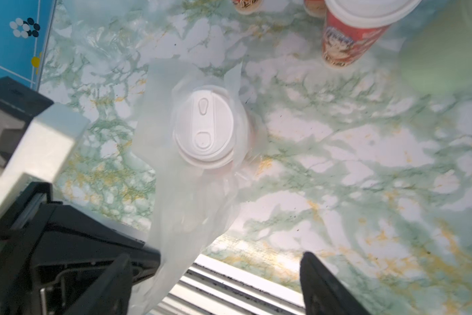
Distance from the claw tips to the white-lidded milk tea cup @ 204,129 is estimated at 7 inches.
